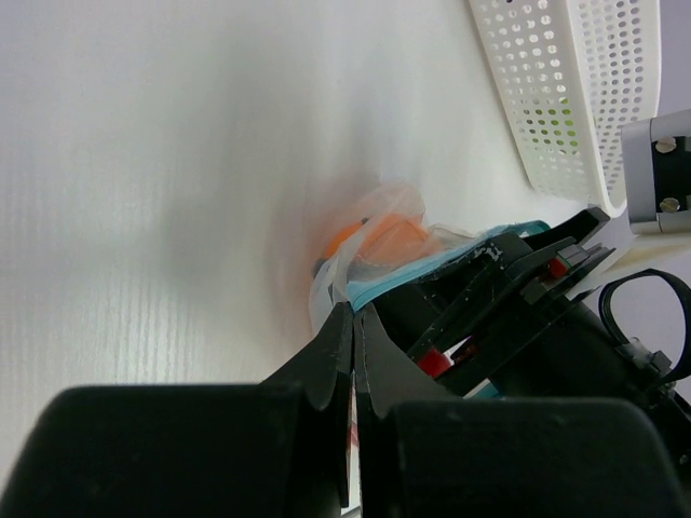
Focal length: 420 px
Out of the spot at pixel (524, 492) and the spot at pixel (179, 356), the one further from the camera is the spot at pixel (179, 356).
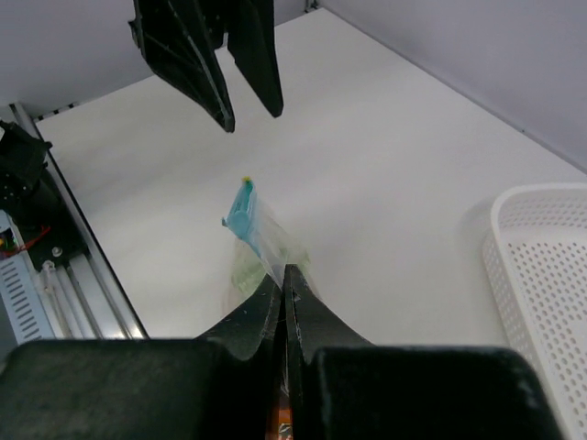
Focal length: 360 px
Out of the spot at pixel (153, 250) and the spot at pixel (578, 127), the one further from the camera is the spot at pixel (578, 127).
